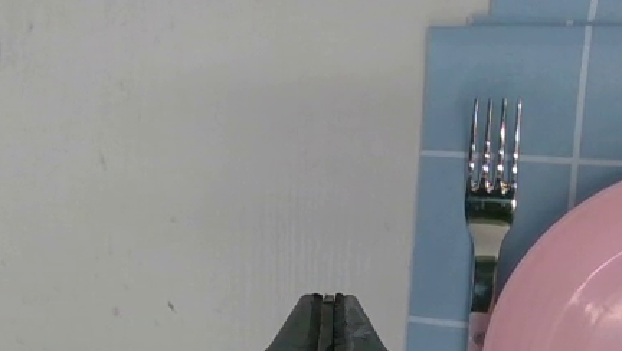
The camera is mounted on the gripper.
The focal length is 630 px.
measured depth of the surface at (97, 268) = 14 in
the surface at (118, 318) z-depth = 14 in
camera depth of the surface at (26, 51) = 15 in
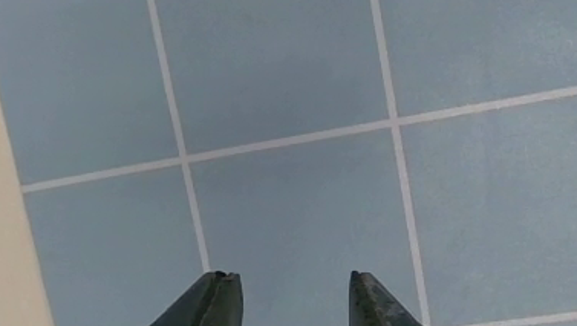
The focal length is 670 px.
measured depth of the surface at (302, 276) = 10 in
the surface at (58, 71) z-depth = 10 in
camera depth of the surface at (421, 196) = 10 in
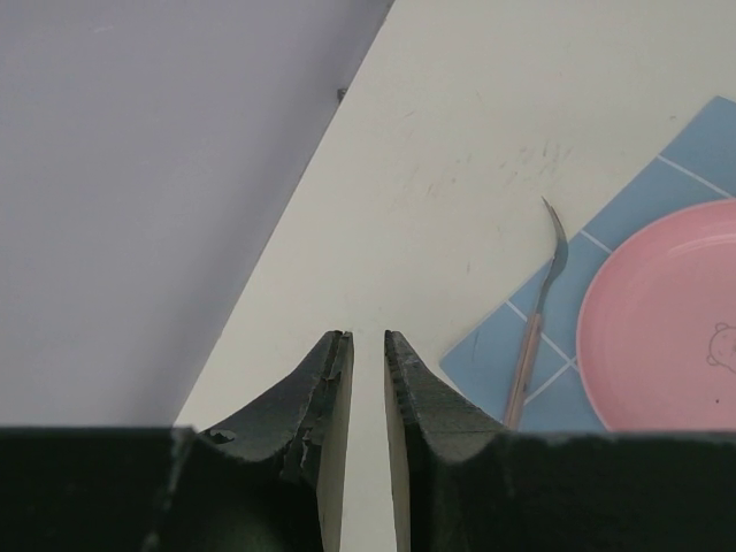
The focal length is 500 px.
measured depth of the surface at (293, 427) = 3 in
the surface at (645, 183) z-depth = 16 in
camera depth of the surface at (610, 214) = 16 in
